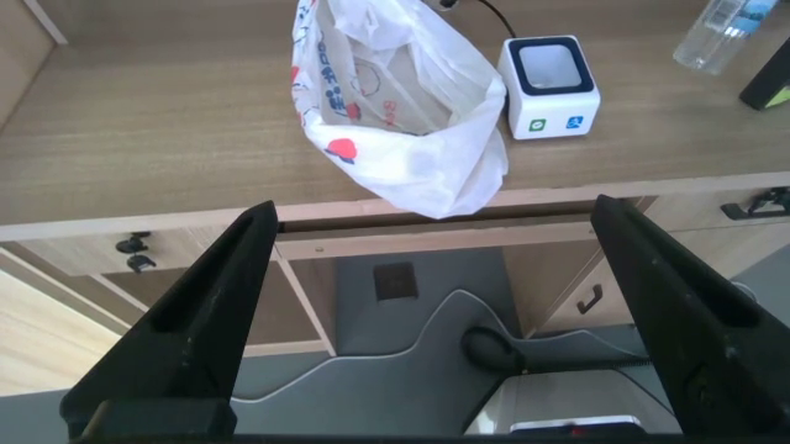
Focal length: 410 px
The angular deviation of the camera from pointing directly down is 34 degrees.
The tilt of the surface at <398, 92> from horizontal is 1 degree.
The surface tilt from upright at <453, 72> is 58 degrees.
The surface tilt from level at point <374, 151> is 63 degrees.
